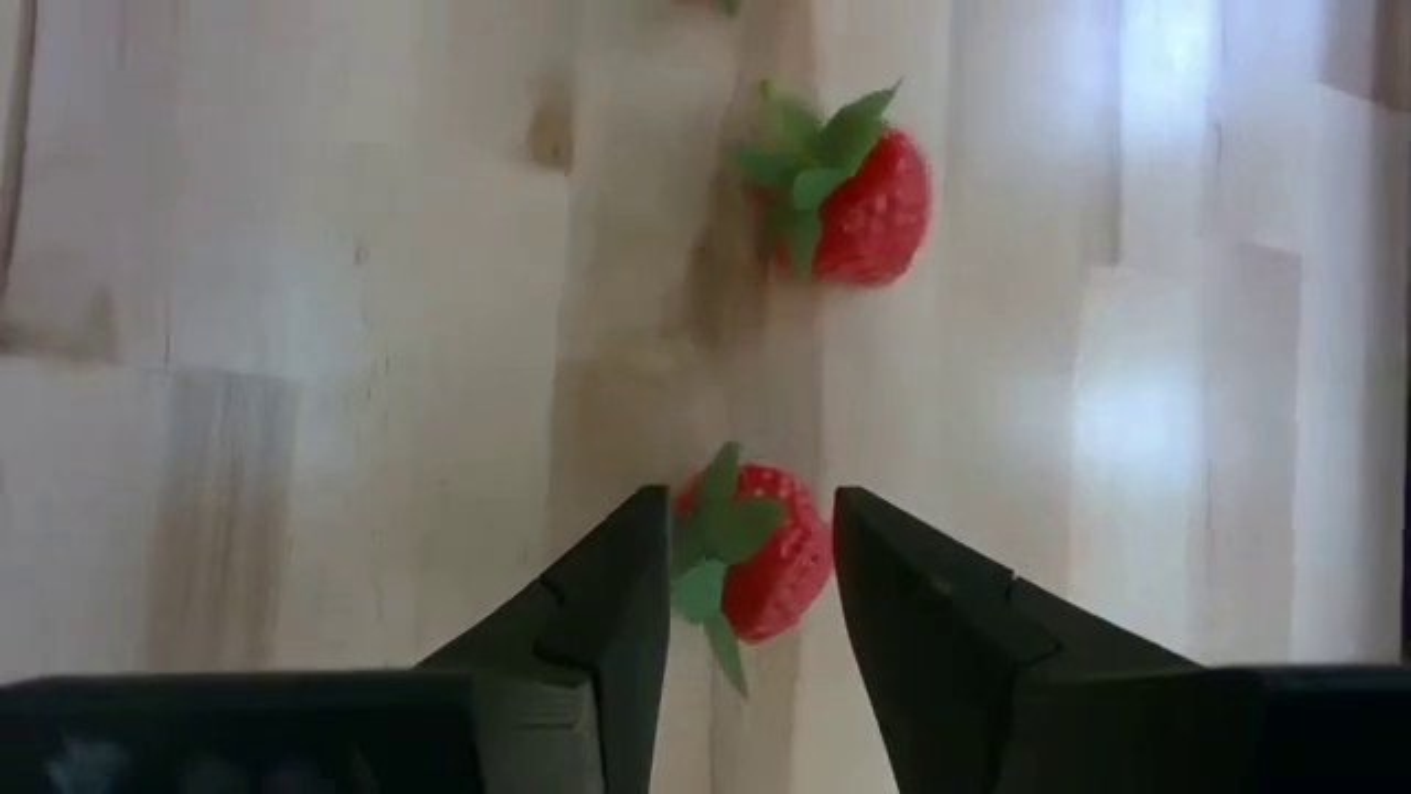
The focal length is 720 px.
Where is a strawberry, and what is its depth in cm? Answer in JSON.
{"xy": [841, 173], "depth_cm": 12.8}
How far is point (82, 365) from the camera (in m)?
0.115
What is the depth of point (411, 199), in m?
0.134
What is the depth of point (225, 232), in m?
0.124
